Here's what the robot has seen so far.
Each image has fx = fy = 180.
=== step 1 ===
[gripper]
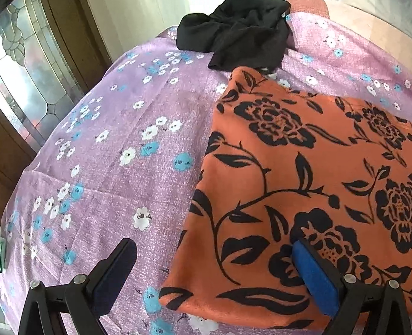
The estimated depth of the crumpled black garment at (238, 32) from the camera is 28 cm.
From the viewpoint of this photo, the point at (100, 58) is 68 cm away.
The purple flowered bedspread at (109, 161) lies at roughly 20 cm from the camera.
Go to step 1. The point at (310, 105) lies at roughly 19 cm from the camera.
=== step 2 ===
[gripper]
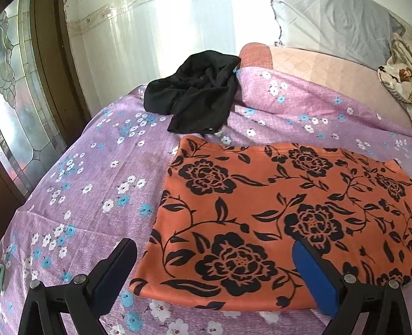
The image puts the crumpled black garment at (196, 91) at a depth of 42 cm.
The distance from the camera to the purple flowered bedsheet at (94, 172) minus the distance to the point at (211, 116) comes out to -9 cm.
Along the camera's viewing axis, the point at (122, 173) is 32 cm out.
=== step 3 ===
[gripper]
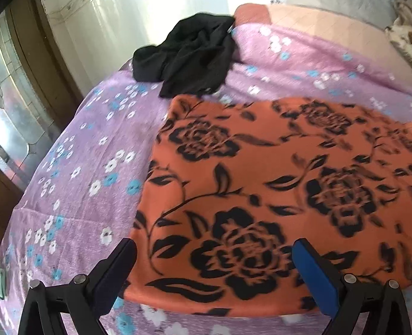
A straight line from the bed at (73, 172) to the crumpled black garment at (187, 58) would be 31 cm long.
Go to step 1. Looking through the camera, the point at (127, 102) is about 29 cm away.
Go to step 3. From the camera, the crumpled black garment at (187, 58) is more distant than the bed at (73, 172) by 8 cm.
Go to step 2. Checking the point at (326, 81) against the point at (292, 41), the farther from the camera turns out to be the point at (292, 41).
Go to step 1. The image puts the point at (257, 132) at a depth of 14 cm.
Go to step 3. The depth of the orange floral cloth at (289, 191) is 14 cm.
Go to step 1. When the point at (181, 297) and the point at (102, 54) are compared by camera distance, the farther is the point at (102, 54).
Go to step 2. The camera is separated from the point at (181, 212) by 19 cm.
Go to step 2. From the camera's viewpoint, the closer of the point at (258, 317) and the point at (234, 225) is the point at (258, 317).
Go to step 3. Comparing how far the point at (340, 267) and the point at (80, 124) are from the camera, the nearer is the point at (340, 267).
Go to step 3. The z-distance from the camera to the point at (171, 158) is 18 cm.
